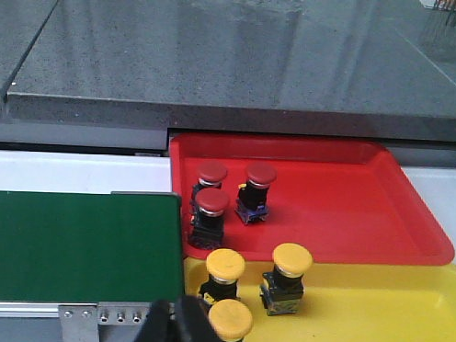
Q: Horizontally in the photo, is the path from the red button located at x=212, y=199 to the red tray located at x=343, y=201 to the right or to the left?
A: right
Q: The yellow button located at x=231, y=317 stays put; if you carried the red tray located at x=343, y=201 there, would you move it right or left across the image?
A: left
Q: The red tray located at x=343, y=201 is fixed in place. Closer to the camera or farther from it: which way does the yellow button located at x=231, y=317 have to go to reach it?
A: farther
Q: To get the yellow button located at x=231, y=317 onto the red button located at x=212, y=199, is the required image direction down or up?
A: up
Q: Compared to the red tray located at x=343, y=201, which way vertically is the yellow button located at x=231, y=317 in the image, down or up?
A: down
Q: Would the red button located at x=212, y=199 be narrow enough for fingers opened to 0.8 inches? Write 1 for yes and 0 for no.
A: 0
